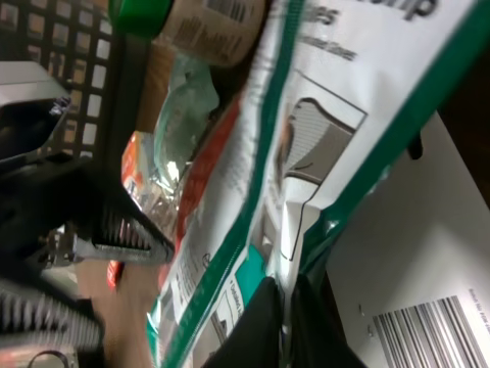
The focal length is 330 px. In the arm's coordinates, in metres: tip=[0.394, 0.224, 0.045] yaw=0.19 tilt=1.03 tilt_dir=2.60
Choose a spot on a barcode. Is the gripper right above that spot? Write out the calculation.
Barcode: pixel (426, 335)
Spot straight below the gripper: (389, 288)
Gap right in the picture ≈ 0.013 m
Gap up in the picture ≈ -0.015 m
Picture right, in the arm's axes = (cos(yaw), sin(yaw)) = (cos(0.19), sin(0.19)) = (0.982, 0.189)
Picture up, in the arm's axes = (-sin(yaw), cos(yaw)) = (-0.189, 0.982)
Move = gap right × picture right + gap up × picture up = 0.013 × (0.982, 0.189) + (-0.015) × (-0.189, 0.982) = (0.016, -0.012) m
New position = tip + move = (0.394, 0.224) + (0.016, -0.012) = (0.410, 0.212) m
Length of the move = √(0.016² + (-0.012)²) = 0.02000 m
Lined up (within 0.02 m)? 0.02000 ≥ 0.02, so no
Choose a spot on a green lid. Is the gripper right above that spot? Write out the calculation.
Green lid: pixel (137, 15)
Spot straight below the gripper: (389, 288)
Gap right in the picture ≈ -0.100 m
Gap up in the picture ≈ 0.140 m
Picture right, in the arm's axes = (cos(yaw), sin(yaw)) = (cos(0.19), sin(0.19)) = (0.982, 0.189)
Picture up, in the arm's axes = (-sin(yaw), cos(yaw)) = (-0.189, 0.982)
Move = gap right × picture right + gap up × picture up = -0.100 × (0.982, 0.189) + 0.140 × (-0.189, 0.982) = (-0.125, 0.119) m
New position = tip + move = (0.394, 0.224) + (-0.125, 0.119) = (0.269, 0.343) m
Length of the move = √((-0.125)² + 0.119²) = 0.173 m
Lined up (within 0.02 m)? 0.173 ≥ 0.02, so no
